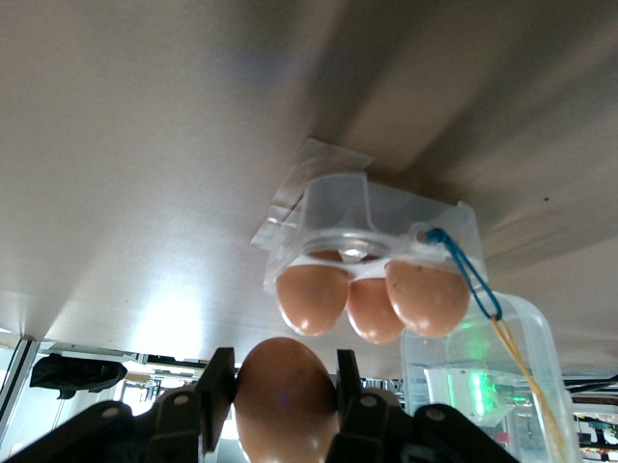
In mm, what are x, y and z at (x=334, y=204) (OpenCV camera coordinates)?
(10, -12, 166)

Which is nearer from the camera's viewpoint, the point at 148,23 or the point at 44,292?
the point at 148,23

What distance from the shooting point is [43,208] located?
0.246 meters

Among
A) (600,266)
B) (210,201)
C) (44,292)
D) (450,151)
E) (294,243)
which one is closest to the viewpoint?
(450,151)

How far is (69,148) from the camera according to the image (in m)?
0.178

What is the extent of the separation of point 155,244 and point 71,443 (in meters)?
0.205

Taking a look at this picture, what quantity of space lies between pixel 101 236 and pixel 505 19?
286mm

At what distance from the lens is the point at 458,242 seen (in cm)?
17.6

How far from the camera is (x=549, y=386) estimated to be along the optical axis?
0.166 metres

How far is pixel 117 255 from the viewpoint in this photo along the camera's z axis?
31.8 centimetres

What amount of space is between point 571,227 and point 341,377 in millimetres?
158

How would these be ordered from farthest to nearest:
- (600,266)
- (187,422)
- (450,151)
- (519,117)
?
(600,266)
(450,151)
(519,117)
(187,422)

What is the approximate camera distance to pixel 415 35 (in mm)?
108

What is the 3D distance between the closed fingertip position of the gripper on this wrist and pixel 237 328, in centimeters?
46.3

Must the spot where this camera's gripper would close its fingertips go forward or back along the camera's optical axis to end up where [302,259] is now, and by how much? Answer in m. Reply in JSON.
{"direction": "forward", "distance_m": 0.030}

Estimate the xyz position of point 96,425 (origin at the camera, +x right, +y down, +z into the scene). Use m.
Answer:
(-0.059, 0.053, 0.102)

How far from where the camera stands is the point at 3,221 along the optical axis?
273 mm

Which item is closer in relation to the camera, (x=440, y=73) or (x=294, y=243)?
(x=440, y=73)

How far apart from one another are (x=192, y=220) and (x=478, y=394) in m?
0.212

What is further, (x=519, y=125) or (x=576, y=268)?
(x=576, y=268)

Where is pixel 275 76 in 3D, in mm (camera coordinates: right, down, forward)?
(-12, -53, 127)

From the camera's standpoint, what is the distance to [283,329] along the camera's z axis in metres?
0.574

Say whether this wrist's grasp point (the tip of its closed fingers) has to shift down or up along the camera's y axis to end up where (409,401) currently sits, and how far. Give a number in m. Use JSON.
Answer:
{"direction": "down", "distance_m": 0.055}

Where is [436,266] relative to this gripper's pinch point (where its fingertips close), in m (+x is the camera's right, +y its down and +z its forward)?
(0.068, -0.044, 0.007)

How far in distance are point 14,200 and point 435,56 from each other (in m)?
0.262

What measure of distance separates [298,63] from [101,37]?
64 millimetres

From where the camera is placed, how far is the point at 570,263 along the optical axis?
0.809 ft
